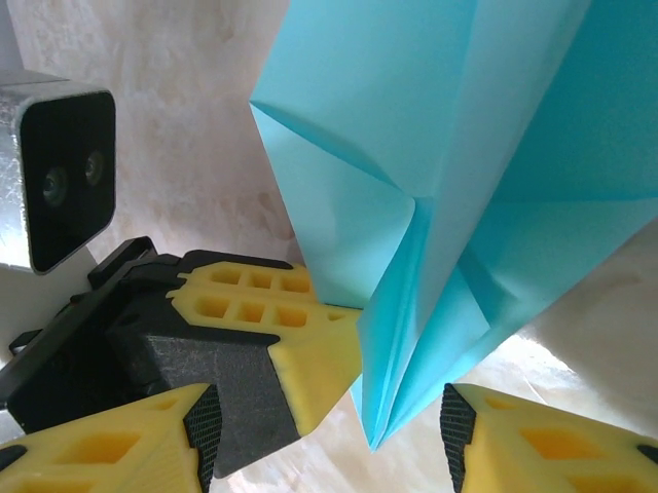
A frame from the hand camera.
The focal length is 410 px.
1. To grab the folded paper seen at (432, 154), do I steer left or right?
right
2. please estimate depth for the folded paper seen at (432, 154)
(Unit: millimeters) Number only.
104
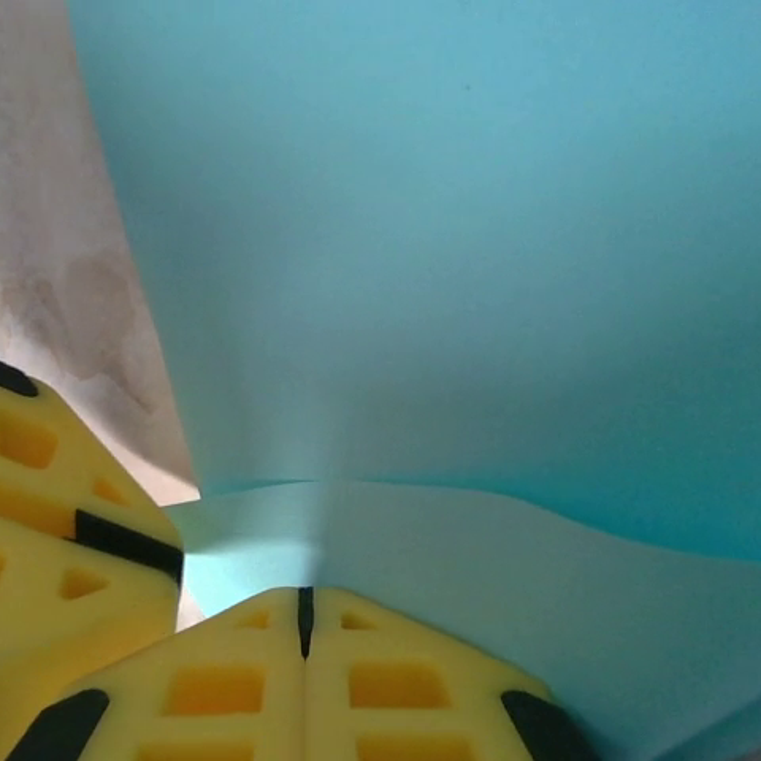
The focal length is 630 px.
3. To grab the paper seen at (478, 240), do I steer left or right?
right
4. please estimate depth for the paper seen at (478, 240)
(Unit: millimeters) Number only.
61
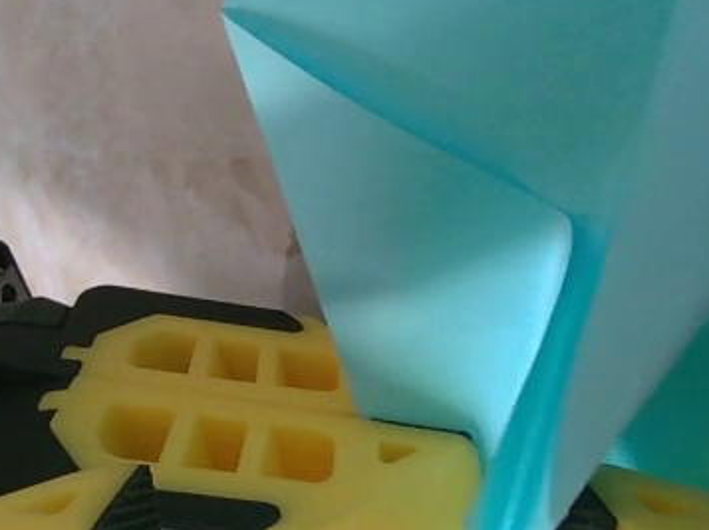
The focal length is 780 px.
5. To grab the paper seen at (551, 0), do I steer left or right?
right
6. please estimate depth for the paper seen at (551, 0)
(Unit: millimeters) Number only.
88
